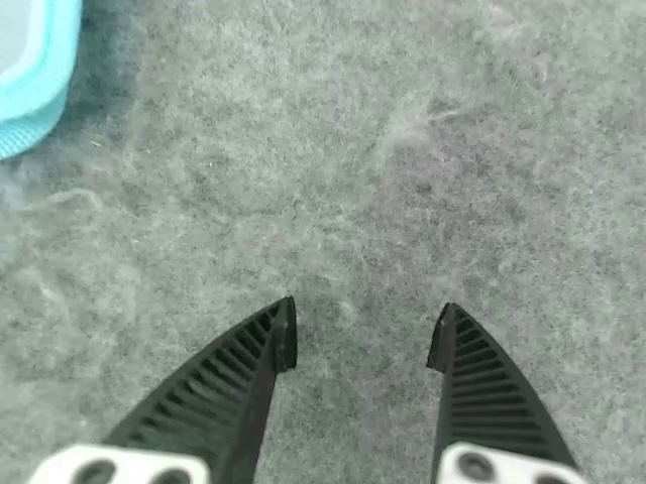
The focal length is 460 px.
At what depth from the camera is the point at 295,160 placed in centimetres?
14.4

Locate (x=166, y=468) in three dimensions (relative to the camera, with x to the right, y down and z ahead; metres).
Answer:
(-0.023, 0.035, 0.069)

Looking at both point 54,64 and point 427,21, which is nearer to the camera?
point 54,64

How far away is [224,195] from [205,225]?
0.036ft

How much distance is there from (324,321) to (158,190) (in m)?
0.064

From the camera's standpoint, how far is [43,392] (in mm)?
127

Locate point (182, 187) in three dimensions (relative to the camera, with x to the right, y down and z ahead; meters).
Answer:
(-0.041, -0.015, 0.139)

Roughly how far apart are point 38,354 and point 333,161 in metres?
0.102

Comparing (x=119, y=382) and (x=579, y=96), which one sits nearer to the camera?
(x=119, y=382)

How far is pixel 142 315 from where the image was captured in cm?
13.3

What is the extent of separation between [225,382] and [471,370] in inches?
2.20

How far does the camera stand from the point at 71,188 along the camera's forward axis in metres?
0.135

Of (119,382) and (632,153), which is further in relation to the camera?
(632,153)

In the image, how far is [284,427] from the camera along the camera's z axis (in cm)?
13.3

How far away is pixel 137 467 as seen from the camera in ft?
0.227

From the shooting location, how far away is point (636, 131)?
0.159 meters

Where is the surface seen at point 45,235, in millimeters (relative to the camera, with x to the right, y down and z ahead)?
(-78, -1, 133)

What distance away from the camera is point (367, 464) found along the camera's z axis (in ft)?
0.440

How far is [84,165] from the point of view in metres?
0.137

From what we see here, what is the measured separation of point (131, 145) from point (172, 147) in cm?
1.2
